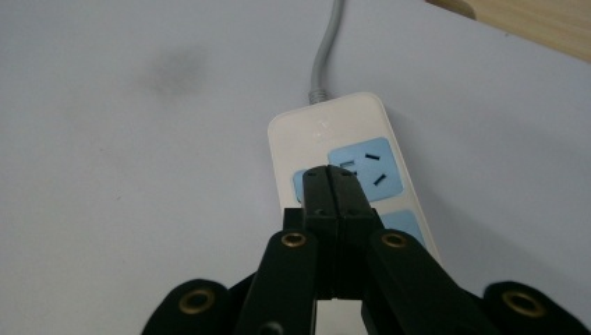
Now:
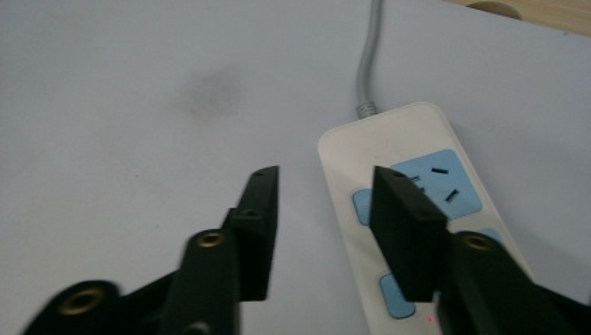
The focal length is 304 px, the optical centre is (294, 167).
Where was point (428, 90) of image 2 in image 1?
[379, 80]
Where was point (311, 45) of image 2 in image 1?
[276, 29]
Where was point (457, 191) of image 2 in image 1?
[385, 176]
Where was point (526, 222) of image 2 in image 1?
[448, 206]
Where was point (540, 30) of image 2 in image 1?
[484, 29]
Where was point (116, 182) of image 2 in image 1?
[80, 154]
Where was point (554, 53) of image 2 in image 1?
[493, 53]
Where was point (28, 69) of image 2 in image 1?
out of view
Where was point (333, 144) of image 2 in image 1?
[282, 128]
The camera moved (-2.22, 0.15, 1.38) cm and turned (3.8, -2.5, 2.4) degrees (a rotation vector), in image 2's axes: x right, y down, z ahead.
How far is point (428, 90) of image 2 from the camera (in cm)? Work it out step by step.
Match in image 1: (379, 80)
Lens distortion: small
With the camera's turn undone = (379, 80) rotated by (-3.8, 2.5, -2.4) degrees = (389, 97)
Shift in x = 389 - 428 = -39 px
Pixels from centre = 389 - 294 = 95 px
Depth = (focal length * move right - pixels from centre * move ahead) / shift = (304 * (-2.22) - 95 * 1.38) / (-39) = (-674.88 - 131.1) / (-39) = -805.98 / (-39) = 20.7 cm
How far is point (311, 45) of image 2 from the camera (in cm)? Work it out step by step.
Match in image 1: (276, 29)
Lens distortion: small
With the camera's turn undone = (276, 29) rotated by (-3.8, 2.5, -2.4) degrees = (284, 53)
Shift in x = 284 - 311 = -27 px
Pixels from centre = 284 - 294 = -10 px
Depth = (focal length * move right - pixels from centre * move ahead) / shift = (304 * (-2.22) - (-10) * 1.38) / (-27) = (-674.88 - (-13.8)) / (-27) = -661.08 / (-27) = 24.5 cm
